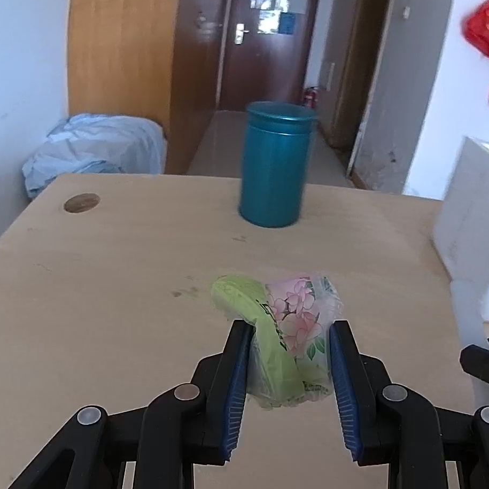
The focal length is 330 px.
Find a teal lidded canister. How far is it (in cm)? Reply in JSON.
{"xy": [277, 164], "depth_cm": 36.9}
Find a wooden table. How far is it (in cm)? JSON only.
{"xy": [116, 280], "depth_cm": 29.5}
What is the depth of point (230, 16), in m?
3.03
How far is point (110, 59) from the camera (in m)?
1.21
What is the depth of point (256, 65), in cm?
342.9
